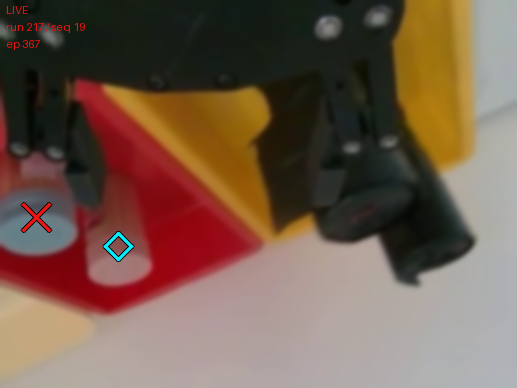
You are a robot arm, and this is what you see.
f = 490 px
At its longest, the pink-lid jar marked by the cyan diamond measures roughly 9.0 centimeters.
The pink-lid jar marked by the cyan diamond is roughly 4.5 centimeters across.
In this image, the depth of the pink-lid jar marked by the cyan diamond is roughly 36.7 centimeters.
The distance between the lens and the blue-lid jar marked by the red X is 29.8 centimeters.
